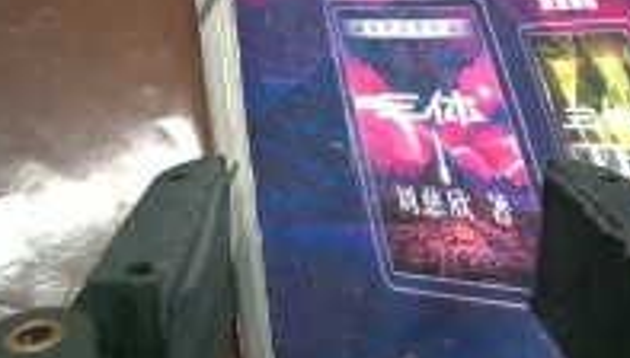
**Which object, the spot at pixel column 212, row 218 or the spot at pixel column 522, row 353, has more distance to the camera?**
the spot at pixel column 522, row 353

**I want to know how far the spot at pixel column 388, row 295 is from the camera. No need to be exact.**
112 mm

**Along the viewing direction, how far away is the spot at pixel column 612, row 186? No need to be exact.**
89 mm

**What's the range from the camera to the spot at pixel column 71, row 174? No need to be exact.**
109 mm

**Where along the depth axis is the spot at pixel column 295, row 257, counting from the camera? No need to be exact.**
108 mm

